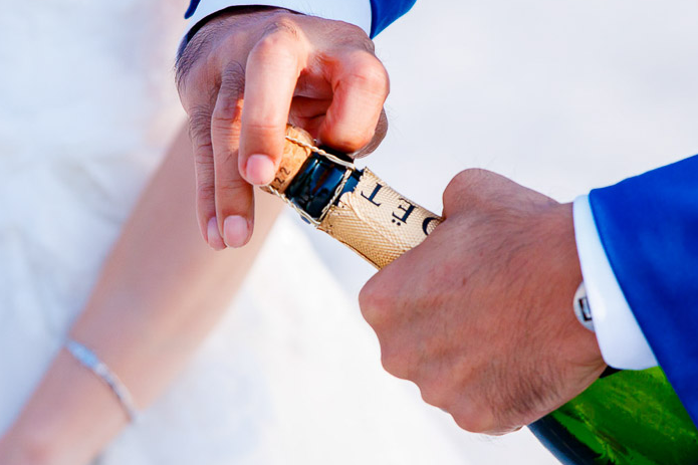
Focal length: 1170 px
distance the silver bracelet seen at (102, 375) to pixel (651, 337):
34.7 cm
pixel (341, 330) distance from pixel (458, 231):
28.1 cm
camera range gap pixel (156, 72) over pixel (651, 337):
30.5 cm
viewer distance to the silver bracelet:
65.2 cm
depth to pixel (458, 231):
44.4 cm
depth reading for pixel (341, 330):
71.4 cm
